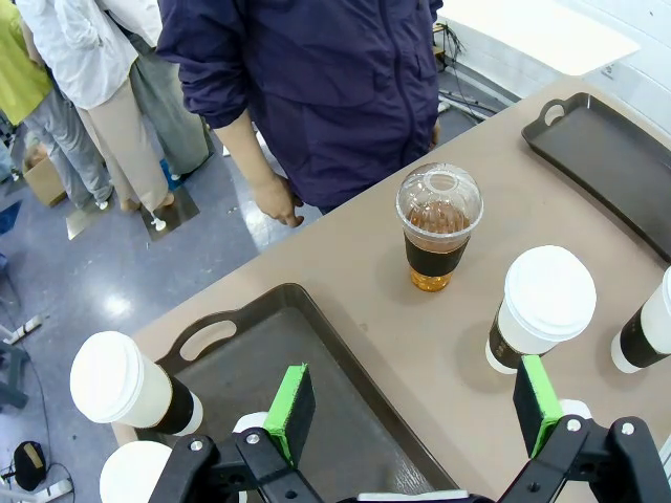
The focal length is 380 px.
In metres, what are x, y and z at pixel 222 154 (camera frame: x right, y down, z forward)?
(-0.648, -0.590, 2.072)

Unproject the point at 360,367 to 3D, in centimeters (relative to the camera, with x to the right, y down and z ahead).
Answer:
(2.8, 12.5, 41.9)

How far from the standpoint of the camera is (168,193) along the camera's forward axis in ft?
6.10

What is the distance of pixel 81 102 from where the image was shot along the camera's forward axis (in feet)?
4.07

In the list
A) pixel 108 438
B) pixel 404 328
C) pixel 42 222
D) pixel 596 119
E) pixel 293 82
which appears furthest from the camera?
pixel 42 222

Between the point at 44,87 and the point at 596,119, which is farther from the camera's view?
the point at 44,87

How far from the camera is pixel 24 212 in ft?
7.24

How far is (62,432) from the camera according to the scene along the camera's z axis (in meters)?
1.27

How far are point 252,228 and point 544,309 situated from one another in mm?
1558

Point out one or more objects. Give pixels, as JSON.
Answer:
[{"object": "clear cup", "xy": [439, 224]}]

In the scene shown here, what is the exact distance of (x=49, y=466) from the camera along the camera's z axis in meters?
1.18

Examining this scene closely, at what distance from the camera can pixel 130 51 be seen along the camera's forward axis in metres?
1.25

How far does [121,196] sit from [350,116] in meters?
1.66

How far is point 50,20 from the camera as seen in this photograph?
91.7 centimetres

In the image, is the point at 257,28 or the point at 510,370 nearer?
the point at 510,370

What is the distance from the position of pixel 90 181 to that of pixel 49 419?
1.35 m

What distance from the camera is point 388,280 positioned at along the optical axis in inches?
19.98

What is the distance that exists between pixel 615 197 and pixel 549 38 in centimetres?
72.4
